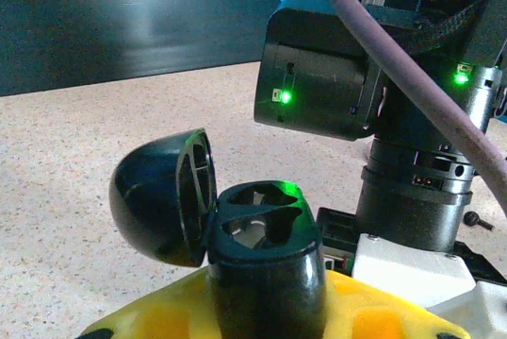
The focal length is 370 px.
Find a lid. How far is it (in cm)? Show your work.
Pixel: (162, 185)
Edge pixels: (155, 141), (173, 263)
Span in the image = √((173 - 155)² + (263 - 141)²) = 123 px
True span ≈ 2.3 cm
Depth = focal length · true span / span in the image = 370 · 2.3 / 123 = 6.9 cm
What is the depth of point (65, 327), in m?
0.253
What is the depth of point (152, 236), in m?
0.064
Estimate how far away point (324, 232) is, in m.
0.208
